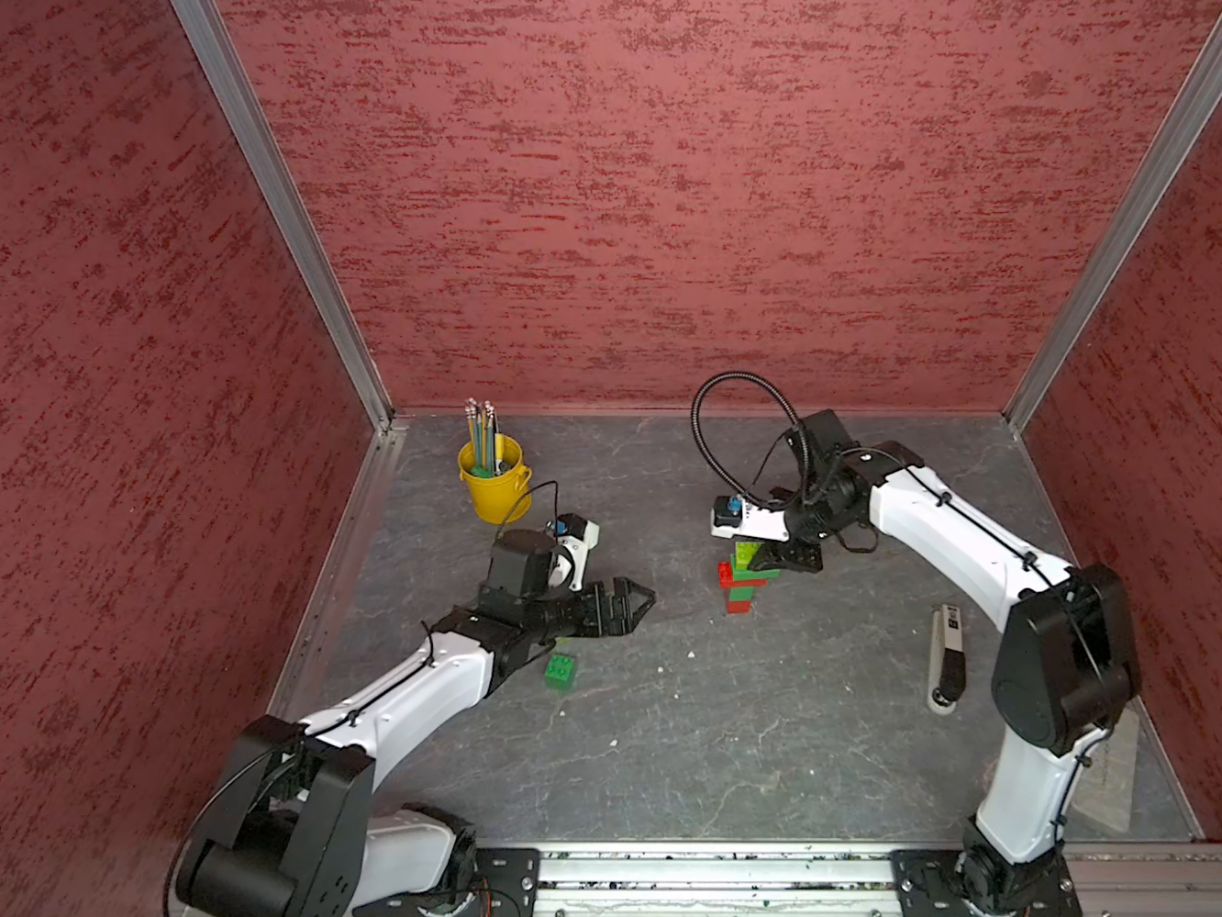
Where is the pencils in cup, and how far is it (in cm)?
(483, 436), 100.8 cm
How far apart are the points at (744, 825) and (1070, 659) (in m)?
0.470
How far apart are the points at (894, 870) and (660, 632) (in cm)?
40.1
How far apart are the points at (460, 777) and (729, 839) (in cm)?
34.2
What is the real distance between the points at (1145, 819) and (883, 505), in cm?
56.8
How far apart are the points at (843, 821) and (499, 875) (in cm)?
40.9
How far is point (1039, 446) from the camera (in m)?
1.219
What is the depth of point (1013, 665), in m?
0.515
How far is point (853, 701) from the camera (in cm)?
90.1
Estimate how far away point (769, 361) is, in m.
1.162
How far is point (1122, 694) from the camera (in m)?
0.515
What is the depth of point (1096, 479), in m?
1.054
